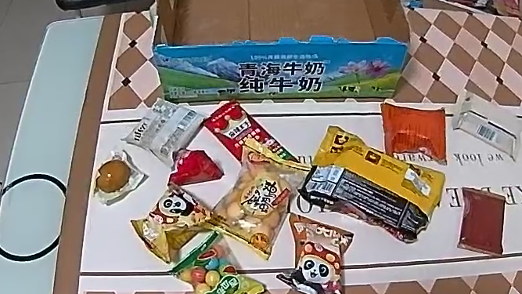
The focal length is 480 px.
Suppose the orange packet at [414, 131] stays put and the small red triangular pack at [196, 168] gets nudged toward it. Seen from the camera, does the small red triangular pack at [196, 168] slide left or right?

Right

Which way does the orange packet at [414, 131] slide in the picture if it's pulled away from the small red triangular pack at [196, 168], right or left?

Right

If the image is given a quarter turn clockwise, would the biscuit pouch end up below or above the flat dark-red sachet at [482, 219]?

Above

To keep a napkin apart from the long yellow-and-black bag at [375, 186], which side of the photo, left or right, should it be placed on?

Left

